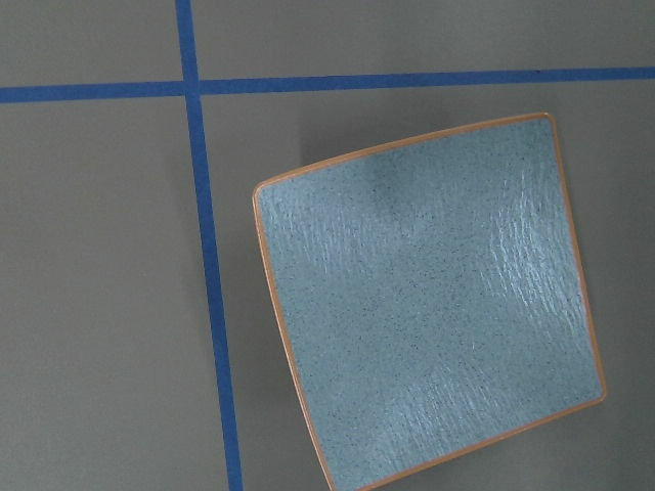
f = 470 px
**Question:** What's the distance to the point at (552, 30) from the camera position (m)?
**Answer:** ~0.38 m

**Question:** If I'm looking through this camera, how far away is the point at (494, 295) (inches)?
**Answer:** ~13 in

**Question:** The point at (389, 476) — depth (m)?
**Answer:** ~0.31 m

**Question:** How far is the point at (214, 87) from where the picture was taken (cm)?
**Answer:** ~33 cm

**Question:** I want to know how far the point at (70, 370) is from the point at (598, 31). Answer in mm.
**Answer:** ~482 mm

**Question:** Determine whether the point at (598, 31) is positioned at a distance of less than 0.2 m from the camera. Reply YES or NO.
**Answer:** NO

